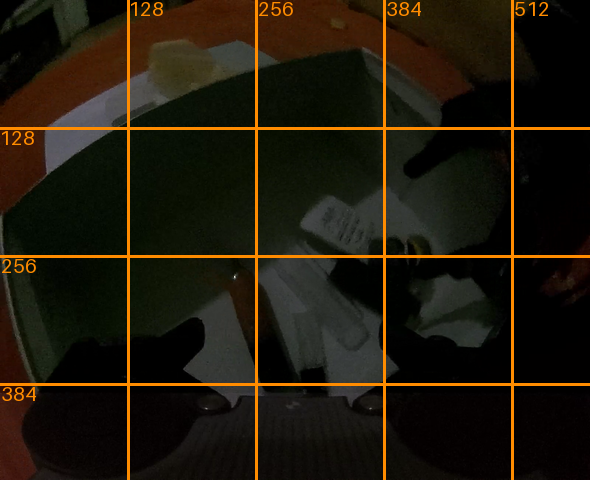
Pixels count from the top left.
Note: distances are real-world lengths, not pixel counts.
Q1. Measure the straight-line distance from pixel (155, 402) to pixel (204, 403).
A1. 1.3 cm

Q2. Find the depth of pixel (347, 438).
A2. 4.8 cm

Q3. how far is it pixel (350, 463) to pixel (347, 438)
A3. 0.7 cm

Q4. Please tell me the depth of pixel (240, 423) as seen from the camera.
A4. 5.3 cm

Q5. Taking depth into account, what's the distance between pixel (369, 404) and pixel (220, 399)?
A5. 3.6 cm

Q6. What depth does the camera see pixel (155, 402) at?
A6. 5.7 cm

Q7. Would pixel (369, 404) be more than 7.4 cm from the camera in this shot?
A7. no

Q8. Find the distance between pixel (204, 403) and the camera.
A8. 5.8 cm

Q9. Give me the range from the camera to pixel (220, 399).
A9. 6.0 cm

